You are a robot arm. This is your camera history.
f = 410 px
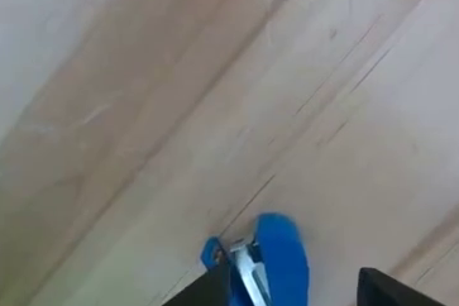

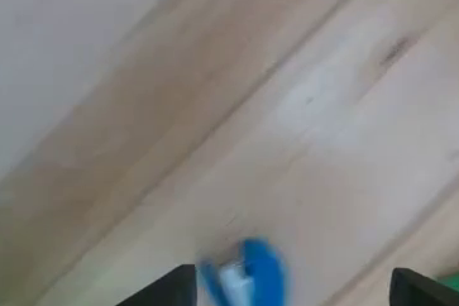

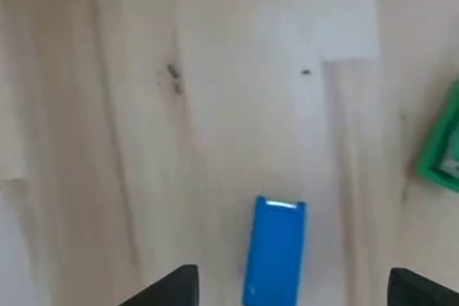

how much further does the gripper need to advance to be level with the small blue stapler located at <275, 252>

25 millimeters

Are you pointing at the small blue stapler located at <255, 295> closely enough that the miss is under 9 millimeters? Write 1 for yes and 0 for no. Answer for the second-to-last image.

0

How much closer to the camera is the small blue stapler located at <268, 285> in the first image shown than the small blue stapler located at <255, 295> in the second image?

23 millimeters

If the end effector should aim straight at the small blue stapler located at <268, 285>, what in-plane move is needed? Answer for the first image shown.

7 millimeters left; 2 millimeters down

